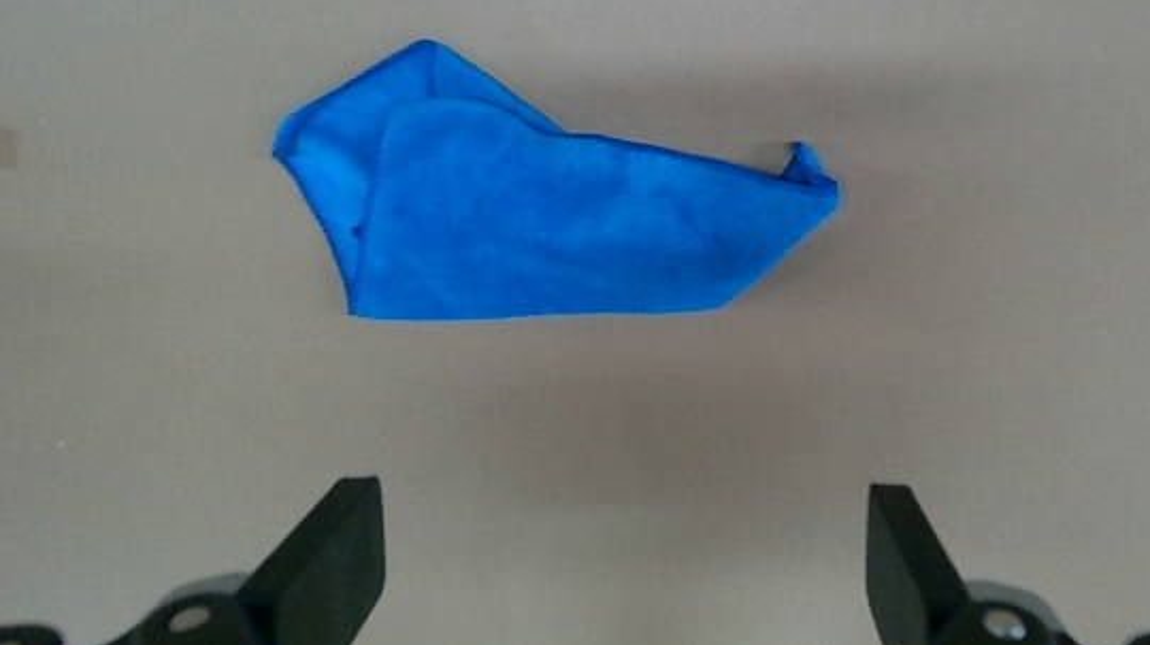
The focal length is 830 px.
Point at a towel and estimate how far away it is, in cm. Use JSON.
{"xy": [456, 203], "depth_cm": 45.0}
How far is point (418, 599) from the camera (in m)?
0.548
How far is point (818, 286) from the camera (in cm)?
48.4
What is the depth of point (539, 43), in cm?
44.5
